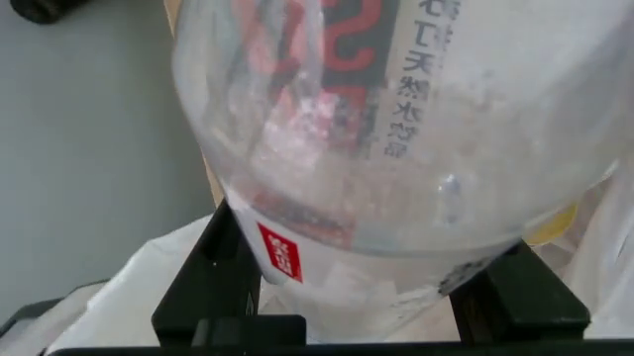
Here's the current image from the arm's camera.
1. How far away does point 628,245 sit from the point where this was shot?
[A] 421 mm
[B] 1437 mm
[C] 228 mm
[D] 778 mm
[C]
